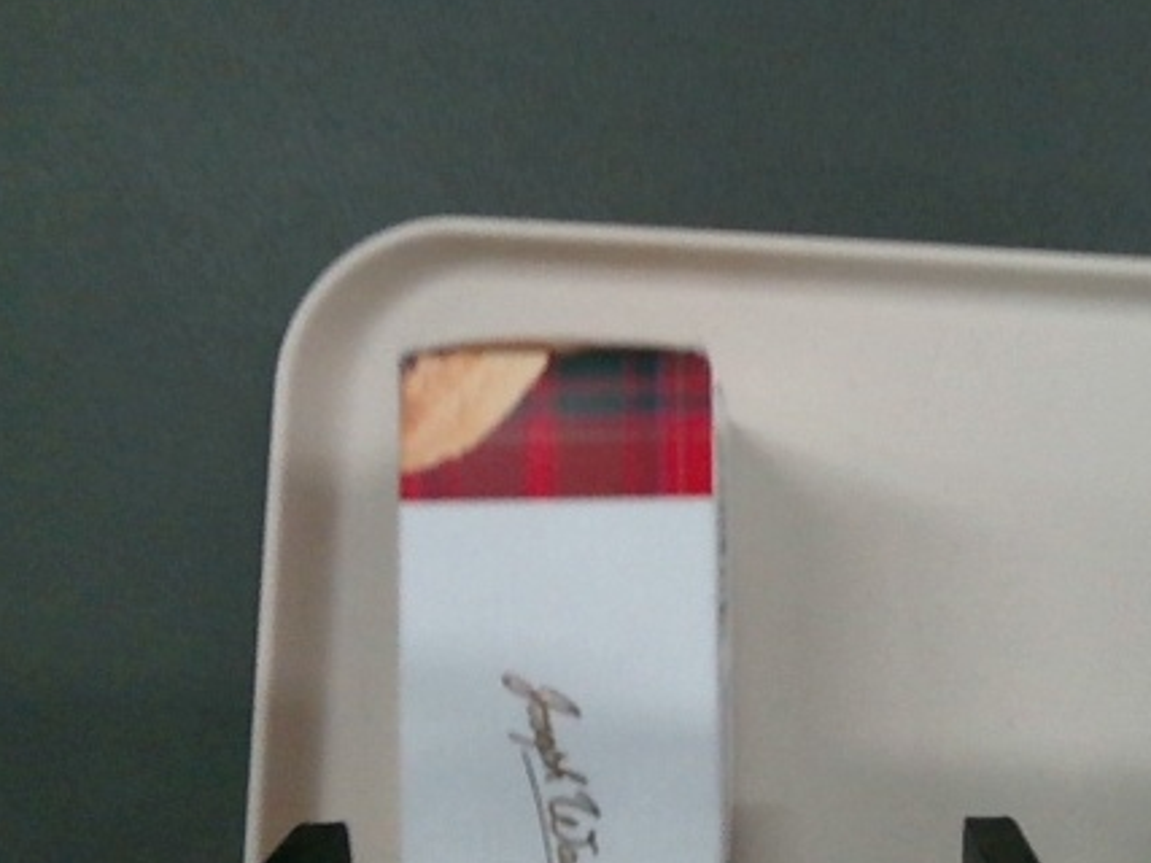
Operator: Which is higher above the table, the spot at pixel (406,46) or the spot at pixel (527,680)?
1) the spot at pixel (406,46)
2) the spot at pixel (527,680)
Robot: 2)
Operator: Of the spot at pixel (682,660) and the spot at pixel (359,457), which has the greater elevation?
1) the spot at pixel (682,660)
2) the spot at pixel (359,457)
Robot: 1)
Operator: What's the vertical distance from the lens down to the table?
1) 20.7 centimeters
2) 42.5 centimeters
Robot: 1)
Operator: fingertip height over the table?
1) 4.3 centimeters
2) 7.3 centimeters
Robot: 1)
